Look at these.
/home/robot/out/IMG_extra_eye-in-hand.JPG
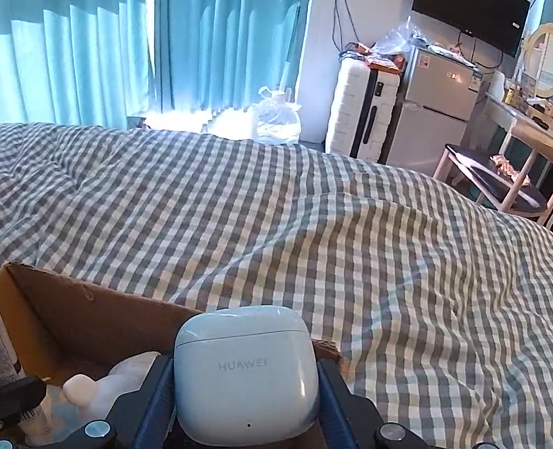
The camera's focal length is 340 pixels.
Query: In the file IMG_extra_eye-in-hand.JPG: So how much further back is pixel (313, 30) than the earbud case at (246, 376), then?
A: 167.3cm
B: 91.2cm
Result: A
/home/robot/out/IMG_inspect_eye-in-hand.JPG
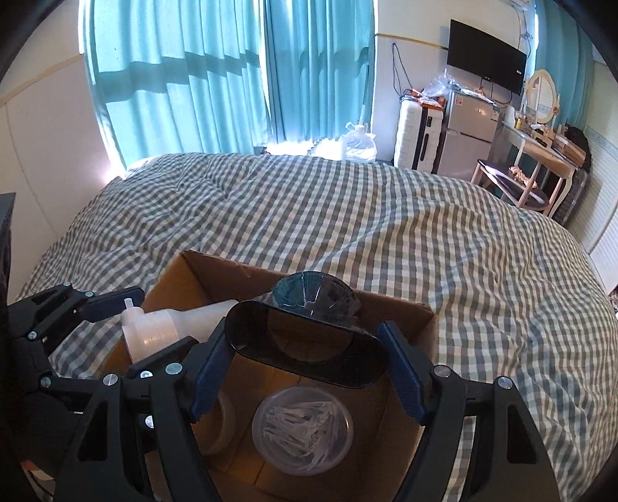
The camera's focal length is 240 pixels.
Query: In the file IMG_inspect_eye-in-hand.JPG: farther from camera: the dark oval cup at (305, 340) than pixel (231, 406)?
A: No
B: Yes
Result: A
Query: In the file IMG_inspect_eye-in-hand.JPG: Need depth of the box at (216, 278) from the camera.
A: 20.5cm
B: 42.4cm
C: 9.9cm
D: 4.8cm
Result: A
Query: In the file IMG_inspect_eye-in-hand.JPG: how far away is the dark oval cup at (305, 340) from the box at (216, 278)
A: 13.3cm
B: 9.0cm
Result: A
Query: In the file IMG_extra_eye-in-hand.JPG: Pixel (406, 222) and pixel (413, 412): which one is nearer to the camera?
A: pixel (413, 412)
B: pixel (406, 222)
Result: A
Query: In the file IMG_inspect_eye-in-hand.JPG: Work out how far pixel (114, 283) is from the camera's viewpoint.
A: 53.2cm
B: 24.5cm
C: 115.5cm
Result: B
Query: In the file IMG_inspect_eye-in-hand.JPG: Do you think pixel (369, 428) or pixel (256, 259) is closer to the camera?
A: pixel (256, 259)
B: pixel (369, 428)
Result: B
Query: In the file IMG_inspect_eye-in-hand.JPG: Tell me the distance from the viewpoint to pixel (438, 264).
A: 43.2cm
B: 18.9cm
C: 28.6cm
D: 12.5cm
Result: C
